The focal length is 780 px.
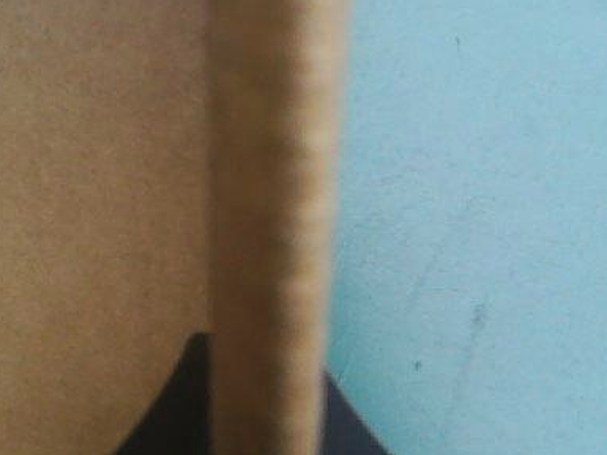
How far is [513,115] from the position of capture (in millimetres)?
407

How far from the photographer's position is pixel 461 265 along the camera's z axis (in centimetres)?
39.2

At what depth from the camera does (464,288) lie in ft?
1.279

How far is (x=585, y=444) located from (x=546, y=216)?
106 millimetres

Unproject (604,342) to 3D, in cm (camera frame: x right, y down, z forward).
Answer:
(13.9, 5.3, 38.2)

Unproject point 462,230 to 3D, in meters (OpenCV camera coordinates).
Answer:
(0.079, 0.001, 0.396)

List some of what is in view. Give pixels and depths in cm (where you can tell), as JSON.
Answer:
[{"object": "teal-green cover", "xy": [527, 159], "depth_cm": 40.2}, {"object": "wall", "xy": [275, 81]}]

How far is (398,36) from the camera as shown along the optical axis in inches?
16.49

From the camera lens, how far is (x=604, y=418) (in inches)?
14.76

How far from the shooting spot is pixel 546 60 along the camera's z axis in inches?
16.21

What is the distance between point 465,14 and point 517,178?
0.306ft

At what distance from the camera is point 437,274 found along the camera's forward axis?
15.42 inches

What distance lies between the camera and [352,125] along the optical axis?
1.344 feet

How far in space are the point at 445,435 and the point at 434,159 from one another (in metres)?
0.134

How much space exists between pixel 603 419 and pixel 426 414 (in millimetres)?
78
